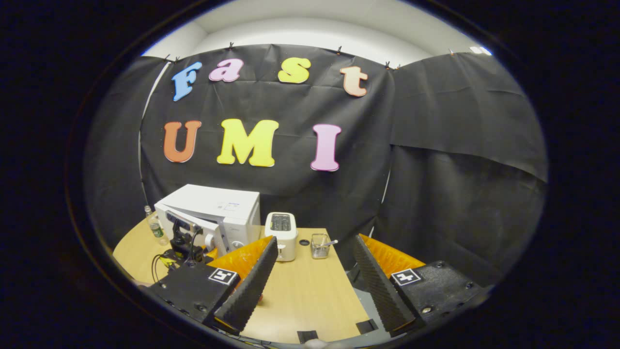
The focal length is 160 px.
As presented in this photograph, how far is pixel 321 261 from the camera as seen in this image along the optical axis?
566 mm

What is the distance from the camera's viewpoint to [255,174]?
0.873 metres

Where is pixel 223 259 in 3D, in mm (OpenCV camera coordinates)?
(-68, 70, 88)

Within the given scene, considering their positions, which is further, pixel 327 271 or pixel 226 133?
pixel 226 133

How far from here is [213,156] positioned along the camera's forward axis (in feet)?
2.577

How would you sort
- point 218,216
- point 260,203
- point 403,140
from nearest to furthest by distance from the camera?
point 218,216 < point 403,140 < point 260,203

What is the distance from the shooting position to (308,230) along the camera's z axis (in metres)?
0.818

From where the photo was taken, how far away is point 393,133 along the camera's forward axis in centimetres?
83.3

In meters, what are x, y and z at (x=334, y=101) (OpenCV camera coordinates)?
(0.140, -0.546, 0.836)

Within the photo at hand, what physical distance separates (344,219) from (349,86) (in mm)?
1001

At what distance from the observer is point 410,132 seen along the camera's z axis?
68.0cm

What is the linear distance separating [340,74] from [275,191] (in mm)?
973

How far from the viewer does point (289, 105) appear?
2.724 ft

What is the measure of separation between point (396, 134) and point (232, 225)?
0.987 metres

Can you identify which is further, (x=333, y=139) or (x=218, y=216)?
(x=333, y=139)

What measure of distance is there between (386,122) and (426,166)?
0.447 m

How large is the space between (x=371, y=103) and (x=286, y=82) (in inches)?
22.12

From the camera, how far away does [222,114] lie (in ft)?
2.476

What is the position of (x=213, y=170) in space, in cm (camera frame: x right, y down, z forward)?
(-60.4, -5.7, 80.3)

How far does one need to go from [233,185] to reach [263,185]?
196mm

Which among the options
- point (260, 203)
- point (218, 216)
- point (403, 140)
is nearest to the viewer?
point (218, 216)

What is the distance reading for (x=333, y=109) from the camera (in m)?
0.849

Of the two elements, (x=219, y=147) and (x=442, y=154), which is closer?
(x=442, y=154)
